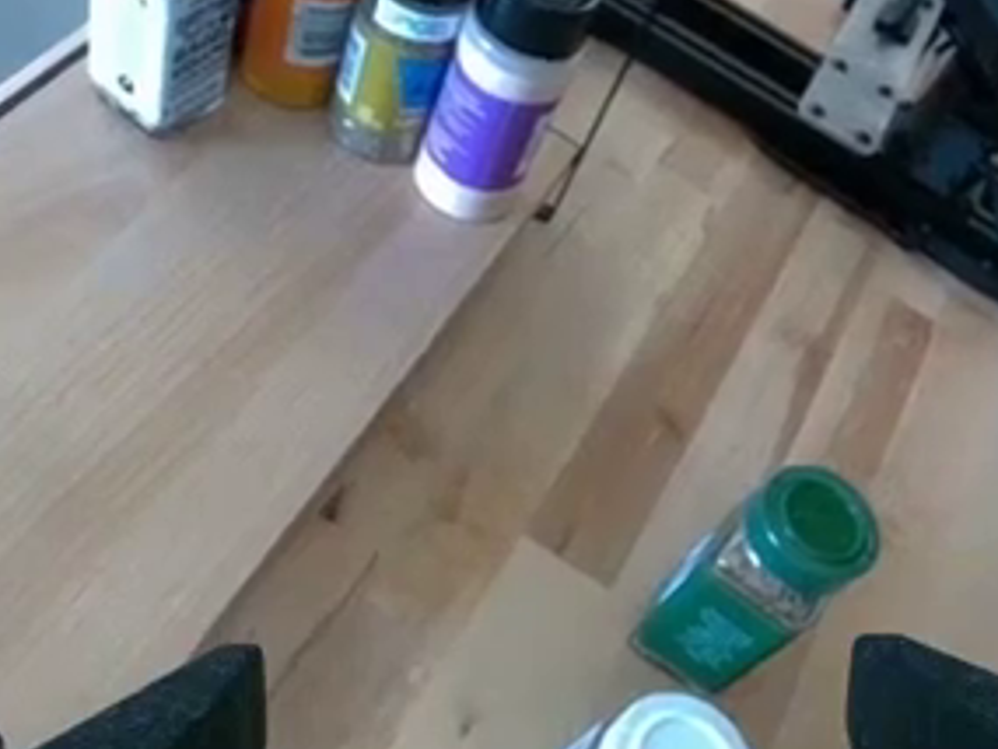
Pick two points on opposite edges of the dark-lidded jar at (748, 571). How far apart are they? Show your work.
Real size ≈ 4.5 cm
Opposite edges: (713, 534), (802, 628)
Size in the image = √((802 - 713)² + (628 - 534)²) = 129 px
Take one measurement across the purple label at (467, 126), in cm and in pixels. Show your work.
Real size ≈ 4.3 cm
Opposite edges: (432, 113), (530, 150)
Size in the image = √((530 - 432)² + (150 - 113)²) = 105 px
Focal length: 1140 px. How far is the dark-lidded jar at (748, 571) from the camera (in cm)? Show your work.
Distance = focal length × real size / size in the image = 1140 × 4.5 / 129 = 39.8 cm
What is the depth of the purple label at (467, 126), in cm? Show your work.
Distance = focal length × real size / size in the image = 1140 × 4.3 / 105 = 46.7 cm
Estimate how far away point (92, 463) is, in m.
0.39
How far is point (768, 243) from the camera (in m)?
0.62
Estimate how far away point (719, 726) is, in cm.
33.4
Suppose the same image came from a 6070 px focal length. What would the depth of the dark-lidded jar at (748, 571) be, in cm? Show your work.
Distance = focal length × real size / size in the image = 6070 × 4.5 / 129 = 211.7 cm
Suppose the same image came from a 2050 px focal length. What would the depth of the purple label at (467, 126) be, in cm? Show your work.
Distance = focal length × real size / size in the image = 2050 × 4.3 / 105 = 84.0 cm
